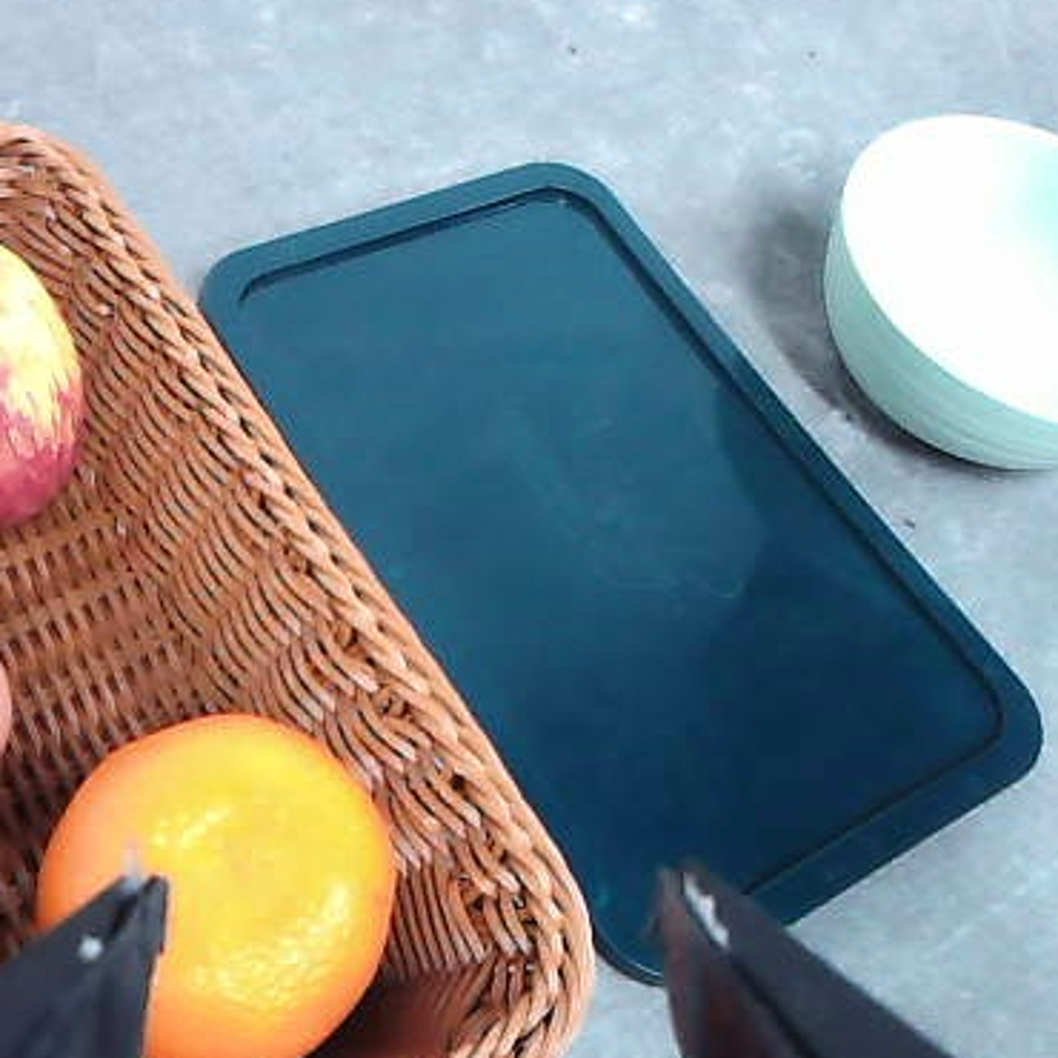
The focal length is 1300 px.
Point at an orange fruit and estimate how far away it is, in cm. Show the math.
Location: (238, 810)
Opposite edges: (118, 752), (336, 1024)
Span in pixels = sqrt((336 - 118)**2 + (1024 - 752)**2) = 349 px
True span ~ 7.4 cm
Depth = focal length * true span / span in pixels = 1300 * 7.4 / 349 = 27.6 cm
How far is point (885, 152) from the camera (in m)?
0.463
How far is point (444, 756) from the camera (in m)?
0.298
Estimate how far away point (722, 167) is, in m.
0.517
